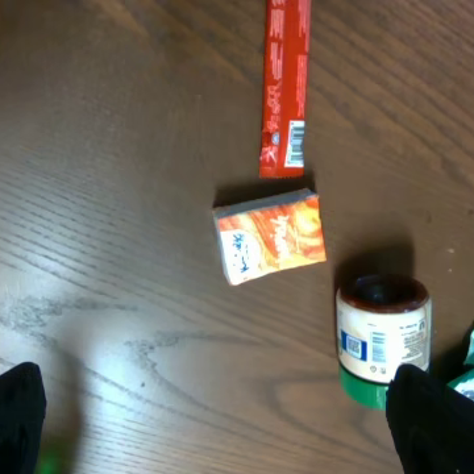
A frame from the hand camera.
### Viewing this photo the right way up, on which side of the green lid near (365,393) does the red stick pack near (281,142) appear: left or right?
left

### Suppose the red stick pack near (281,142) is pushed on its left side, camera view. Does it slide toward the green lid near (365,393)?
yes

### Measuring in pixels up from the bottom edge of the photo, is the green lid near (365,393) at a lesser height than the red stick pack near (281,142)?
yes

